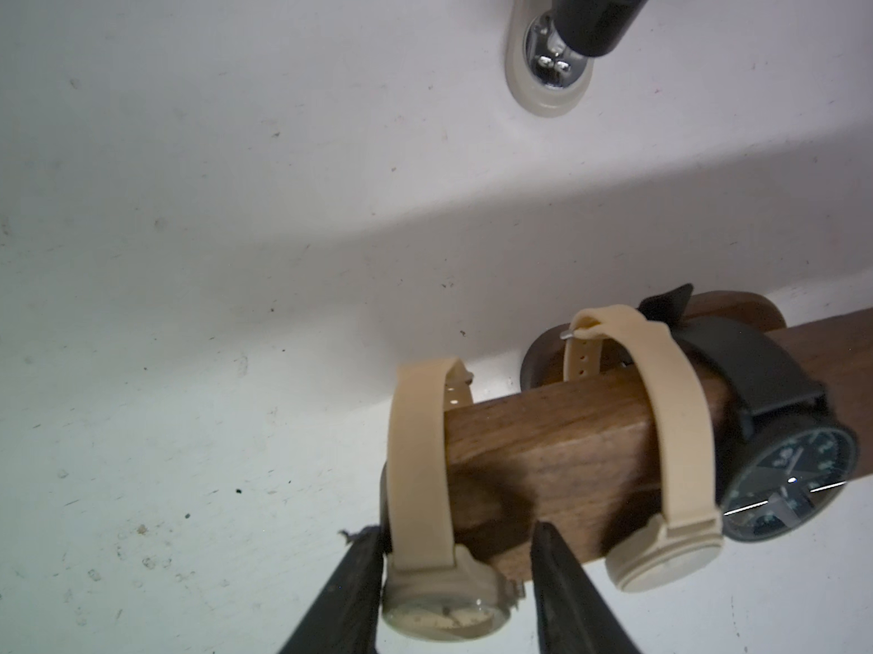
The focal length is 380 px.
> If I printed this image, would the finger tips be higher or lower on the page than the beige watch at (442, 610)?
higher
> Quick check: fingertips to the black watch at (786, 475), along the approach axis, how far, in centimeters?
0.7cm
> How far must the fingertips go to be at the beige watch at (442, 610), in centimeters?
1.5cm
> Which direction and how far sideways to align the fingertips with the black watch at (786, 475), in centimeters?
right 8.2cm
